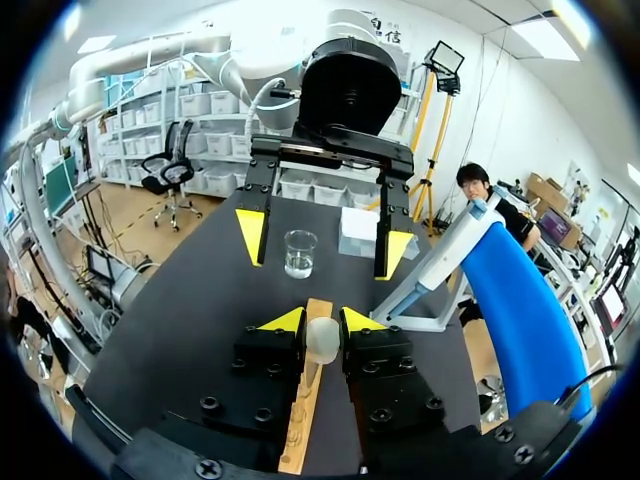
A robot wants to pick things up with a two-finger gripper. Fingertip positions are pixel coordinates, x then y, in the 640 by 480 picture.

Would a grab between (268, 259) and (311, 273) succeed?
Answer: No

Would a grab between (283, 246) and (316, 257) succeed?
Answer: Yes

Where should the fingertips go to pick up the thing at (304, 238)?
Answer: [[279, 249], [320, 253]]

